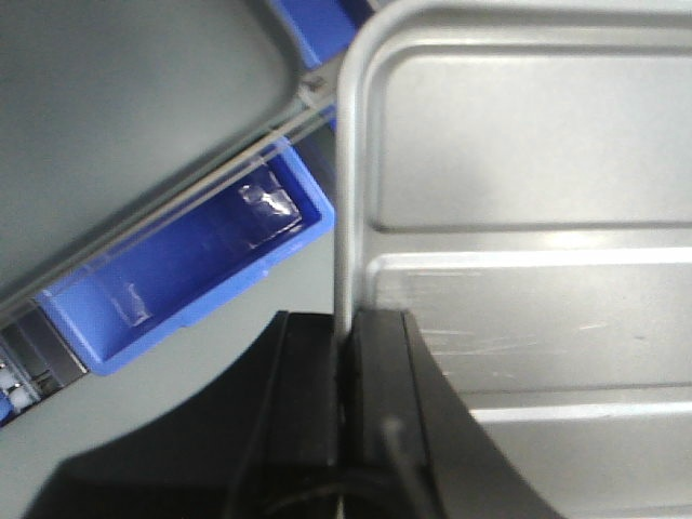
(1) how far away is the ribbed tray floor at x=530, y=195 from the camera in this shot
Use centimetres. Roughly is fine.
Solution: 13
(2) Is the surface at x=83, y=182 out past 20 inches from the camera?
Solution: no
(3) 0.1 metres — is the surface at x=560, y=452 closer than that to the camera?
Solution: no
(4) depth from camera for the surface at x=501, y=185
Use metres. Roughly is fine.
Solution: 0.13
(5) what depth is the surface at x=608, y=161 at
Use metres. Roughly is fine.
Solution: 0.13
